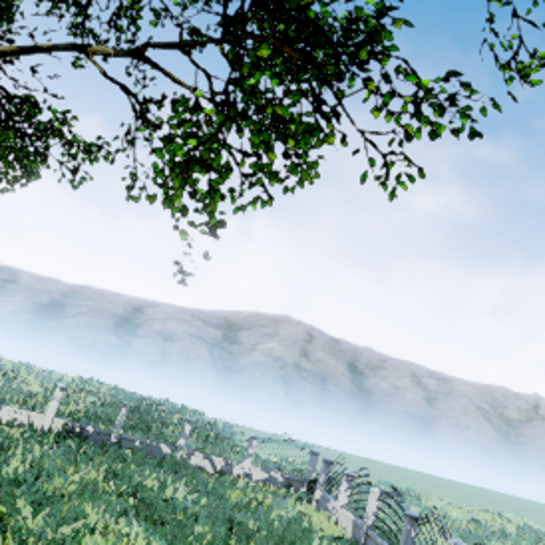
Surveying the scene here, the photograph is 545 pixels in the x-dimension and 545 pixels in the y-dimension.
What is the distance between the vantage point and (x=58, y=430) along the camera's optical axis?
30587 millimetres

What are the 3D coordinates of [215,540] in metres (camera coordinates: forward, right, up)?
(20.64, -1.36, -7.56)

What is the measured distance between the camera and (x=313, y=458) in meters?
33.4

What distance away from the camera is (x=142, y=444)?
32130mm

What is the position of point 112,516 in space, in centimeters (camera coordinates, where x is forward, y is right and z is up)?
(2130, -444, -693)

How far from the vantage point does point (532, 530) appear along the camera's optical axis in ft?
141

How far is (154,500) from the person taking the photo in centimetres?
2462

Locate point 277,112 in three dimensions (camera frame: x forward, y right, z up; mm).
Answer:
(10178, 153, 2674)

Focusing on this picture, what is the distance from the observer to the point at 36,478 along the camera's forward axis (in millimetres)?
22039

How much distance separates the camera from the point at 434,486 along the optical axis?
59605mm

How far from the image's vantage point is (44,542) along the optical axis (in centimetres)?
1734

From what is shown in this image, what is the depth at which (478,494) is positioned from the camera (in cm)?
6331

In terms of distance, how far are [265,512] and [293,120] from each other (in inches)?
774

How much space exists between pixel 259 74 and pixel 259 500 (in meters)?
22.6
